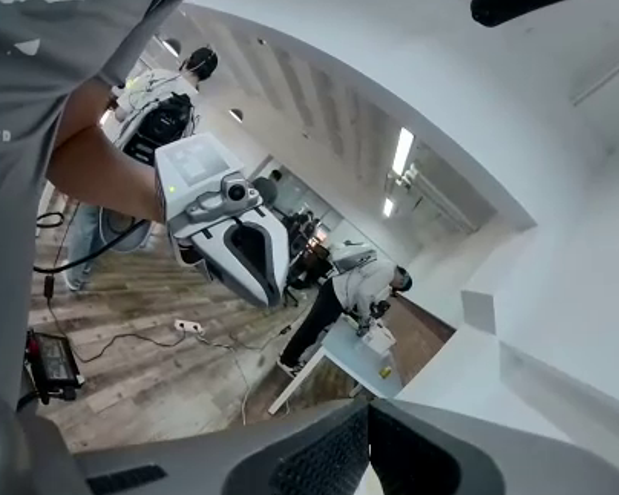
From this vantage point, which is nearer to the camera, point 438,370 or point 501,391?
point 501,391

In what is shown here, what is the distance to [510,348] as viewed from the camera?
697 millimetres

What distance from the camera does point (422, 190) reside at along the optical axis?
120.53 inches

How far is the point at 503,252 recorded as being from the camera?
3.415 ft

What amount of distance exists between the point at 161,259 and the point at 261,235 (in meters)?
2.83

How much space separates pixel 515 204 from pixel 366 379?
143.8 centimetres

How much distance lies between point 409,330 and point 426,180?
6.414 feet

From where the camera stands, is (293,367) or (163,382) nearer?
(163,382)

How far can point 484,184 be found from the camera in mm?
1058

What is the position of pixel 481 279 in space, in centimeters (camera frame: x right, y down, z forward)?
(93.9, 14.8, 104.1)

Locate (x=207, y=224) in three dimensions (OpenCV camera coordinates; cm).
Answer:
(-10.6, -2.5, 24.6)

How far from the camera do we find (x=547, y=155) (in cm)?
89.0

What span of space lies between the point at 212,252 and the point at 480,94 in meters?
1.58

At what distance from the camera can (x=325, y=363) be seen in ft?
9.38

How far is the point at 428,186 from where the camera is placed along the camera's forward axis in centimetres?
280.0

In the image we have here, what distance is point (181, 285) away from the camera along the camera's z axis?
7.904 feet

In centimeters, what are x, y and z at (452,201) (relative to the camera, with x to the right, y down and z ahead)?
(183.8, -67.9, 270.5)

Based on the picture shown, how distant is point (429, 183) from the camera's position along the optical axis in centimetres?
275.3

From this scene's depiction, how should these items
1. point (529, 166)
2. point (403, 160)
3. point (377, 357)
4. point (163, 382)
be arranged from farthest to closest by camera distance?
point (403, 160) > point (377, 357) > point (163, 382) > point (529, 166)

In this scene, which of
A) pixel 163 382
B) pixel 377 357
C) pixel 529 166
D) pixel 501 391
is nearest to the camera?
pixel 501 391

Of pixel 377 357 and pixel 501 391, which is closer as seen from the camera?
pixel 501 391

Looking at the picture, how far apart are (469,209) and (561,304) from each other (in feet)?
7.95

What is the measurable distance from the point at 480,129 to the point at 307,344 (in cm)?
220.2
